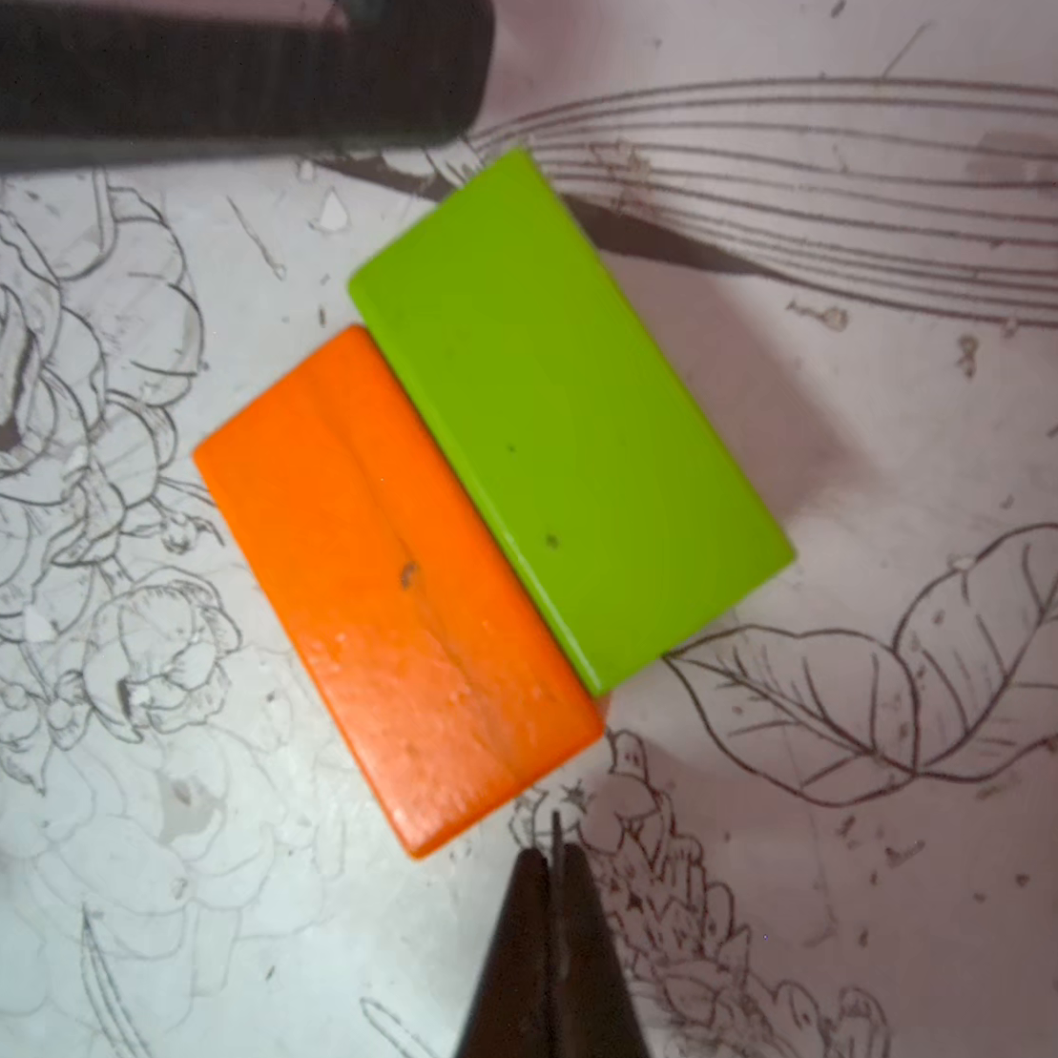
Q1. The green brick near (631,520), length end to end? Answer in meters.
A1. Approx. 0.060 m

